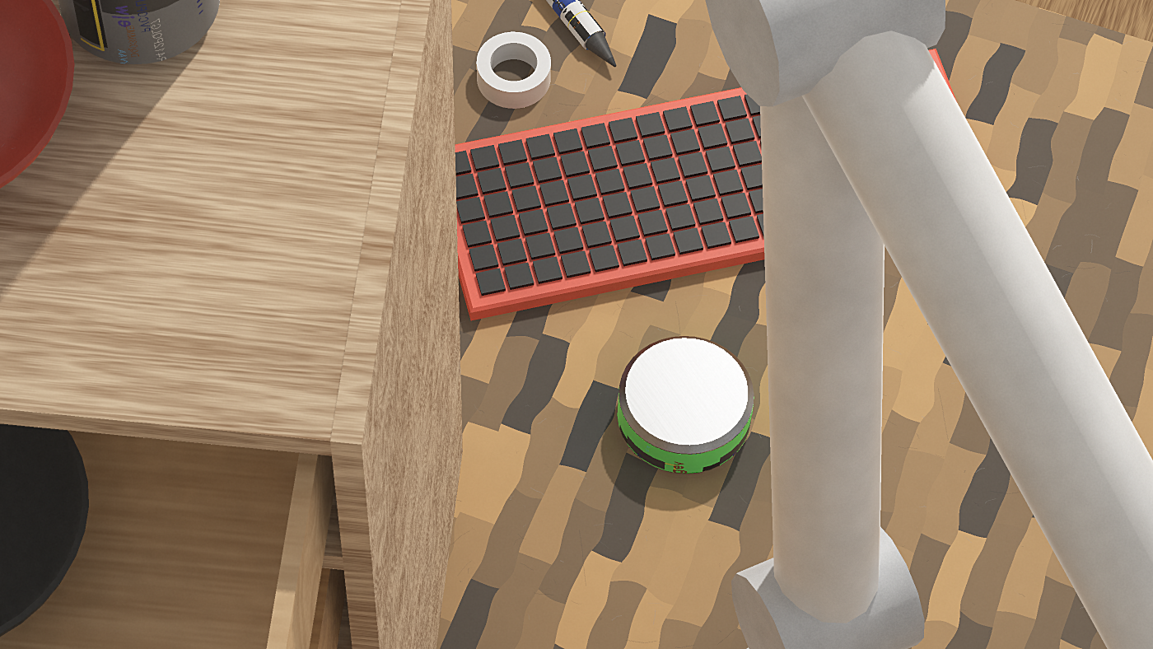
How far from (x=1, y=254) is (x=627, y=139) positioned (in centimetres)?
75.6

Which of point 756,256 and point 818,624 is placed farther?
point 756,256

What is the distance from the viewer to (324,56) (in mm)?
1326

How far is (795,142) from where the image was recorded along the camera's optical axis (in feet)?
4.335

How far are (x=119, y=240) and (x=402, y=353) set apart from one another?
0.526ft

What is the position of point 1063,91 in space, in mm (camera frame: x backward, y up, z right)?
(-2010, 160, 333)

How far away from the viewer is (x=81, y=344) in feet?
4.088

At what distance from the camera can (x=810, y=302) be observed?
1398 mm

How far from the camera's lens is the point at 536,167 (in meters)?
1.948

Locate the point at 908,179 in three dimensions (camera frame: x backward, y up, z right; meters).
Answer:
(-1.270, 0.063, 0.144)

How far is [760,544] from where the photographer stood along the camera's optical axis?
5.994ft

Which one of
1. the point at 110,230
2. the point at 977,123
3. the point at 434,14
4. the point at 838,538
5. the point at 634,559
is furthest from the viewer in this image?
the point at 977,123

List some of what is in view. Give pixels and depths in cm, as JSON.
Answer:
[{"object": "can", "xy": [685, 404], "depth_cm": 183.7}]

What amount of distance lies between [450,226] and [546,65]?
0.422m

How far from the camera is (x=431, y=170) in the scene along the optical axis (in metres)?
1.431

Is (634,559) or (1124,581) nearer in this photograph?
(1124,581)

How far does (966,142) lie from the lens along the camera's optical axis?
1.279m

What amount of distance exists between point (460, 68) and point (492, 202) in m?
0.123
